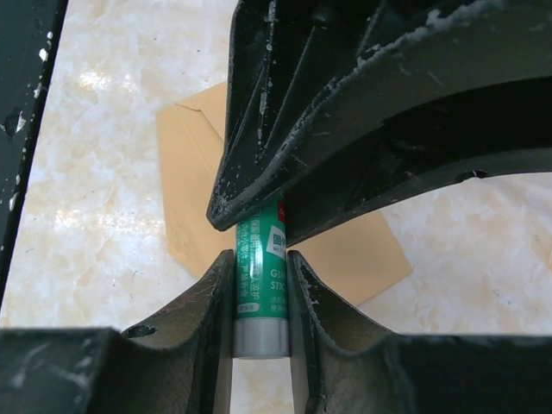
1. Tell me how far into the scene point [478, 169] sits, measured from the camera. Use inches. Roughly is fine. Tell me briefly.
4 inches or so.
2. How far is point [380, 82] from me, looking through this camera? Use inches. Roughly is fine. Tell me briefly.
About 3 inches.
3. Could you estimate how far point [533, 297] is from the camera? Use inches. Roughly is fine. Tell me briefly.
I'd say 13 inches.
